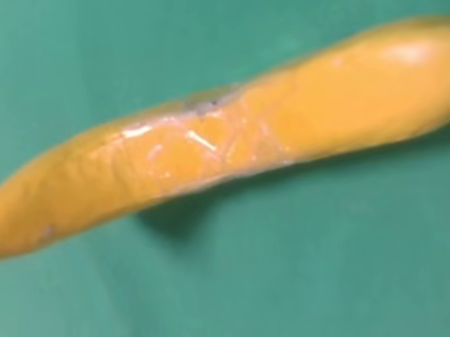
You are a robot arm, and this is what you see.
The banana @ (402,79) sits 7.6cm from the gripper's fingertips.
